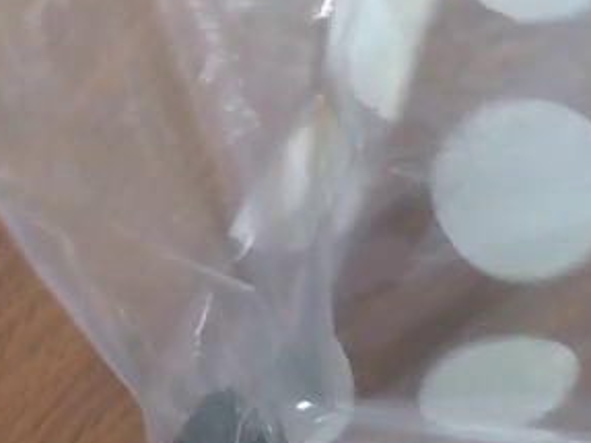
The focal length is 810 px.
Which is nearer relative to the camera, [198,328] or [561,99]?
[561,99]

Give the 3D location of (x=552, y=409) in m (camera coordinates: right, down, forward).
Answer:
(0.049, 0.035, 0.150)

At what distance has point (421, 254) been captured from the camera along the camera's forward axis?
5.64 inches

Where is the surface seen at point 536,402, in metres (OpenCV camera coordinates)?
(0.045, 0.034, 0.150)

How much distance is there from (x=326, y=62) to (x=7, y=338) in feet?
0.30

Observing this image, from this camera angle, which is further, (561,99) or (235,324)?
(235,324)

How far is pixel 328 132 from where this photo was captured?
0.459 ft

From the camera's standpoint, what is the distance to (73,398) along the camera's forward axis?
0.17 m

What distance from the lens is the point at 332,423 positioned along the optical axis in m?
0.15

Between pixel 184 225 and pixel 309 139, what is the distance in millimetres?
30

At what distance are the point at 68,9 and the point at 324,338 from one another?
0.246 ft

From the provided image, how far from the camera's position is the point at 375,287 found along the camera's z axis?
0.15 m

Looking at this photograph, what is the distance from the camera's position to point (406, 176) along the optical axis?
13.9 cm

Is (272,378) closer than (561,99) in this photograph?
No

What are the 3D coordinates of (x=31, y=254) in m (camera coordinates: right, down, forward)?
(-0.054, 0.007, 0.163)

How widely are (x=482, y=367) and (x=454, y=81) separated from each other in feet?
0.17

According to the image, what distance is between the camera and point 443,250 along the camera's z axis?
0.468 ft

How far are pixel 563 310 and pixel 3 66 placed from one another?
11.2cm

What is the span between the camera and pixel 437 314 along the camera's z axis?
0.481 feet

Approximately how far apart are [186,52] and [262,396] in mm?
66

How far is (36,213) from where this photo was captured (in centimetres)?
15.9
